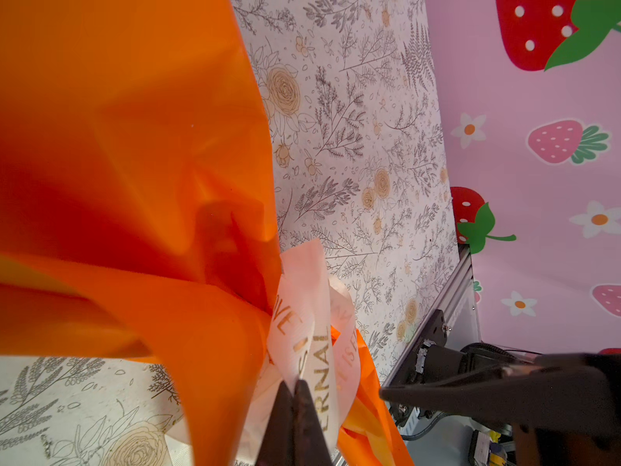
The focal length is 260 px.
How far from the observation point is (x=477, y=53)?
499mm

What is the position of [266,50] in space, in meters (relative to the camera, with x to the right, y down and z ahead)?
(-0.040, -0.150, 0.234)

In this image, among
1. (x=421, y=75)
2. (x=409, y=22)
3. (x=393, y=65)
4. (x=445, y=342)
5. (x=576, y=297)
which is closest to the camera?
(x=393, y=65)

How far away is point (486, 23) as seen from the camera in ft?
1.567

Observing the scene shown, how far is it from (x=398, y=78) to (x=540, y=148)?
11.78 inches

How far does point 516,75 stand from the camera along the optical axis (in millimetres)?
478

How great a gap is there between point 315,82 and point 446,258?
0.424m

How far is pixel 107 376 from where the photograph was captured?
0.147 metres

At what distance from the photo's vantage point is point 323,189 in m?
0.284

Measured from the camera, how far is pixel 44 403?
0.127 m

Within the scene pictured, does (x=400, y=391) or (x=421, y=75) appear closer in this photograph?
(x=400, y=391)

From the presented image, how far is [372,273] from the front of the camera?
1.156 ft

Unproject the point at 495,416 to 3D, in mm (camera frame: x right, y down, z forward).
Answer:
(74, 69, 106)

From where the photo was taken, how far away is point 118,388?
0.151m

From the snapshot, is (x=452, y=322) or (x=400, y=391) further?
(x=452, y=322)

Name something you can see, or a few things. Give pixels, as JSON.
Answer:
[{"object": "orange wrapping paper", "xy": [94, 162]}, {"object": "cream printed ribbon", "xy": [302, 290]}]

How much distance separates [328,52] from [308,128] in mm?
89

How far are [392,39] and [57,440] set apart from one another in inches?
20.35
